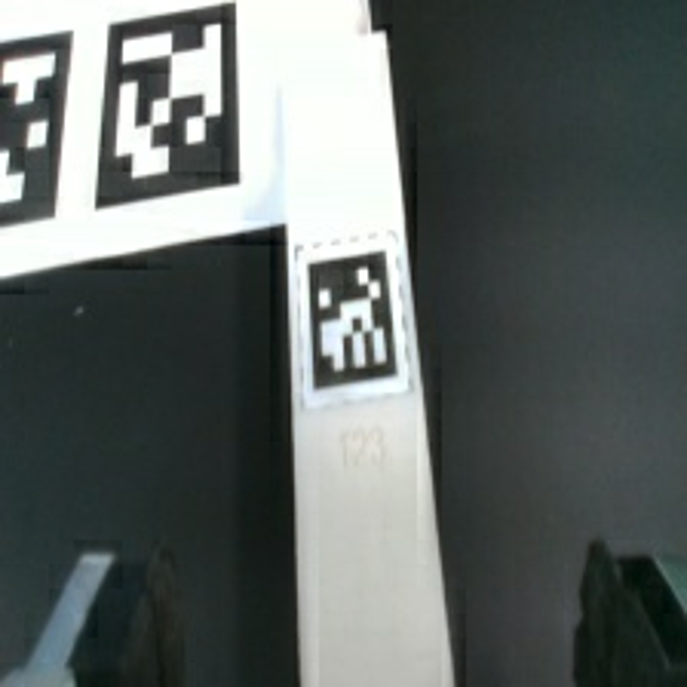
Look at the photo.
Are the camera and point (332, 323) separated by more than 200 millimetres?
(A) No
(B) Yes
A

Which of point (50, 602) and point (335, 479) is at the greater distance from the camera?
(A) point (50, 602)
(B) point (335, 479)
A

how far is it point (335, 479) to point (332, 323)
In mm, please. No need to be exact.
22 millimetres

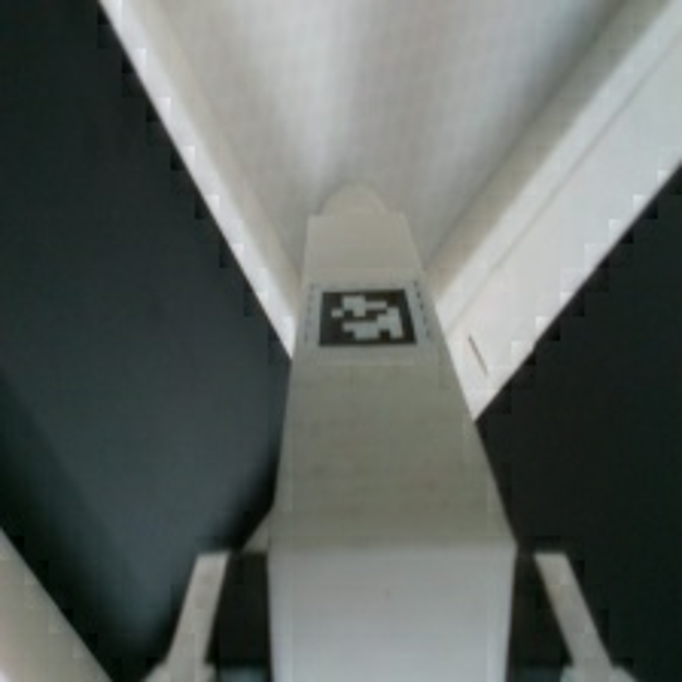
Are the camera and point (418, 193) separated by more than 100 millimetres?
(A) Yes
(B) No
A

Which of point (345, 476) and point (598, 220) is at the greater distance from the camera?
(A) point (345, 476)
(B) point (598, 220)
B

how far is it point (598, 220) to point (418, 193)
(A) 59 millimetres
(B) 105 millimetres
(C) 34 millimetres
A

